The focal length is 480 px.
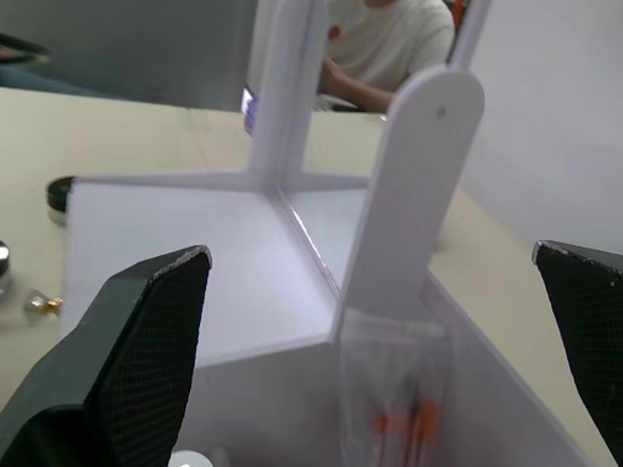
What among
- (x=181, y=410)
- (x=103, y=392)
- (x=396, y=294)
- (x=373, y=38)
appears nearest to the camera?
(x=103, y=392)

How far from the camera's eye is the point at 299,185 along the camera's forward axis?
1.097 feet

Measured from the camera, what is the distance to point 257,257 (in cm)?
26.5

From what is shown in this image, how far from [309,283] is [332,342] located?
0.157ft

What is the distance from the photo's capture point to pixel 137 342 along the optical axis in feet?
0.22

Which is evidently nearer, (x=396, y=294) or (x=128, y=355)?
(x=128, y=355)

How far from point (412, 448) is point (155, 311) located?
0.18 metres

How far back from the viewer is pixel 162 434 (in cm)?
7.6

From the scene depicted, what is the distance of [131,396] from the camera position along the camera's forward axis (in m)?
0.07

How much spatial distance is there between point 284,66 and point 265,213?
9.1 centimetres

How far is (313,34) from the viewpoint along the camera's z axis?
0.28 meters

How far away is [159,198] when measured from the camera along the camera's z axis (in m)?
0.29

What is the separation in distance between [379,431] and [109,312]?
0.571ft

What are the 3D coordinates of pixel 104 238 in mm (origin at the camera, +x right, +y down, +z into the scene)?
(-106, 2, 250)

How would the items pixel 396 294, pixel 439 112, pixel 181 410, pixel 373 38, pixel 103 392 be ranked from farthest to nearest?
pixel 373 38, pixel 396 294, pixel 439 112, pixel 181 410, pixel 103 392

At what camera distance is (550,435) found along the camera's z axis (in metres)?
0.19

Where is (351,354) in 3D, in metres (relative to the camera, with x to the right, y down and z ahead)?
(0.018, 0.054, 0.215)

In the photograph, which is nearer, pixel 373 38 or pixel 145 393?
pixel 145 393

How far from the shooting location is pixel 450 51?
0.94 meters

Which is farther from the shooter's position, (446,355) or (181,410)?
(446,355)

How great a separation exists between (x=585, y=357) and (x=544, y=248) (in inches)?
0.94

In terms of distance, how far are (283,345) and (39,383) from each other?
0.480ft

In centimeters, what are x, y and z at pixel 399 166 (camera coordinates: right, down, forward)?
(3.1, -2.4, 17.0)
